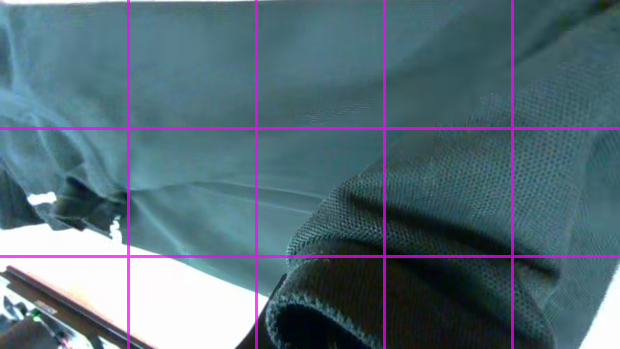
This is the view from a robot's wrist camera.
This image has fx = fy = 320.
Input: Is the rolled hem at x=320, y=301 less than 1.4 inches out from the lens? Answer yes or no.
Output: no
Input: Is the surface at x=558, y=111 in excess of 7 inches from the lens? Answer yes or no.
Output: no
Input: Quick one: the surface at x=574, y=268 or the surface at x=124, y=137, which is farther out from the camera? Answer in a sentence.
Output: Between the surface at x=124, y=137 and the surface at x=574, y=268, the object deeper in the scene is the surface at x=124, y=137.
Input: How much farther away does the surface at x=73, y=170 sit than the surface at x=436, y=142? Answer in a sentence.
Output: The front-to-back separation from the surface at x=436, y=142 back to the surface at x=73, y=170 is 5.0 inches.
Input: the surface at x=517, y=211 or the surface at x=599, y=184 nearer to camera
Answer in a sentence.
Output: Of the two, the surface at x=517, y=211 and the surface at x=599, y=184, the one nearest the camera is the surface at x=517, y=211.
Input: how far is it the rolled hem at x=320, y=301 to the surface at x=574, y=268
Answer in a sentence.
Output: distance from the rolled hem at x=320, y=301 to the surface at x=574, y=268 is roughly 4.2 inches
